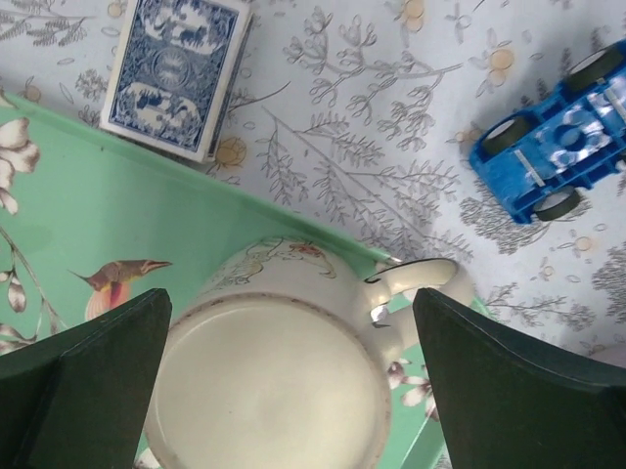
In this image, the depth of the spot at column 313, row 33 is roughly 24.3 cm.
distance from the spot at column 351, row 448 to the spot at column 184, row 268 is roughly 15.5 cm
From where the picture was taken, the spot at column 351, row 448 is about 16.7 cm away.
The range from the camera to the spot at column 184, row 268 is 26.8 cm.
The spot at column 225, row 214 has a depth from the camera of 26.1 cm.
